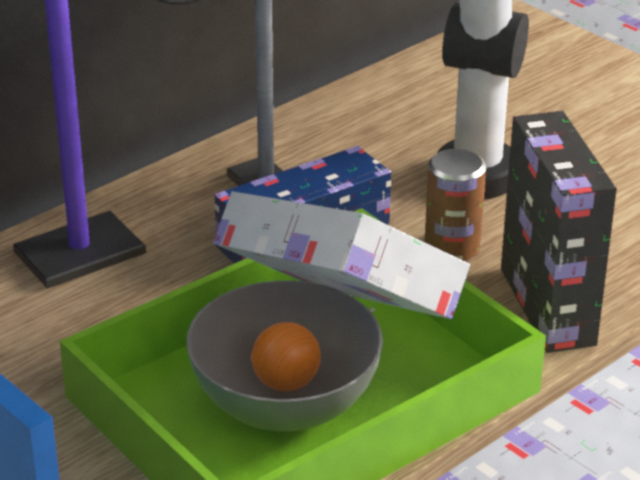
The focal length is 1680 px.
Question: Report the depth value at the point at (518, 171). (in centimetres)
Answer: 184 cm.

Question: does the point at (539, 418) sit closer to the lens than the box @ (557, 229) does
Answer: No.

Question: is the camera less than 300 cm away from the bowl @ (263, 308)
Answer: Yes.

